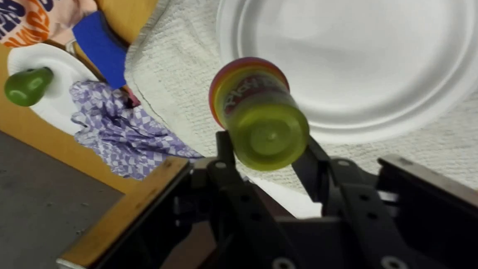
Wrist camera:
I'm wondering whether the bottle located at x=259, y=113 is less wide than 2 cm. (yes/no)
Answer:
no
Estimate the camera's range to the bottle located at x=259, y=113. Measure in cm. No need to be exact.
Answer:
about 14 cm
